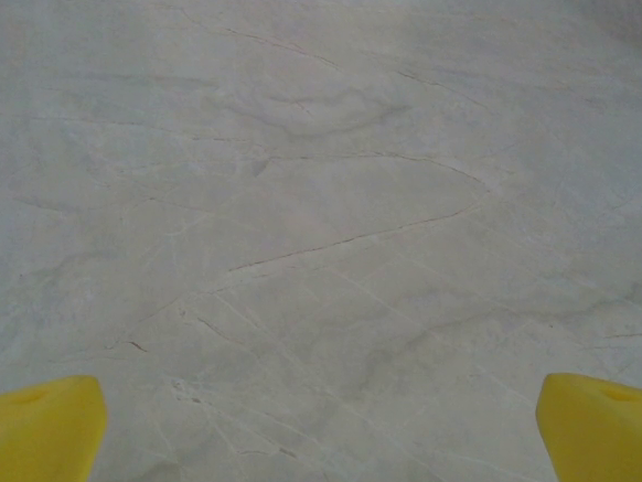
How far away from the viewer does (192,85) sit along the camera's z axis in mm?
217

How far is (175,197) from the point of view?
0.177 metres

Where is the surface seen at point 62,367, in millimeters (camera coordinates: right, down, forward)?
(-82, 40, 136)

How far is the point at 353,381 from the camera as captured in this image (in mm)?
141

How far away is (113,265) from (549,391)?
0.468 feet

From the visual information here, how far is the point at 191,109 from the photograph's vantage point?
0.678 ft

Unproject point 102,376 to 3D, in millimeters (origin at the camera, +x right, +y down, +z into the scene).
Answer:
(-69, 43, 136)

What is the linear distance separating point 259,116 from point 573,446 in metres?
0.177

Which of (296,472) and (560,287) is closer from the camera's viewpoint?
(296,472)

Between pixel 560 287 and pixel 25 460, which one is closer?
pixel 25 460

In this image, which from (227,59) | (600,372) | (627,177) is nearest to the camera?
(600,372)

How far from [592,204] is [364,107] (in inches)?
4.49

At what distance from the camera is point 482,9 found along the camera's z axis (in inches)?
11.05

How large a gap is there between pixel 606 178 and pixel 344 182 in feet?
0.408

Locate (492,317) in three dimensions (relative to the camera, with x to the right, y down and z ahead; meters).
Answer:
(0.062, 0.028, 0.157)

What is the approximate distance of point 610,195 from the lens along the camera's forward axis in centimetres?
19.6

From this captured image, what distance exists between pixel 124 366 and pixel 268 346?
0.046 meters

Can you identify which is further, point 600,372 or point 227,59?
point 227,59

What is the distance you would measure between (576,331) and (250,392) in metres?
0.117

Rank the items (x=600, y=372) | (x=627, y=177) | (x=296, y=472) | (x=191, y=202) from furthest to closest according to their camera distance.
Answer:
(x=627, y=177) → (x=191, y=202) → (x=600, y=372) → (x=296, y=472)

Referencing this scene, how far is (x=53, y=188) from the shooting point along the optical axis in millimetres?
175

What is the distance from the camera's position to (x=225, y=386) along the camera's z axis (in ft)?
0.449

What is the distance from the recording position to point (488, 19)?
27.5cm
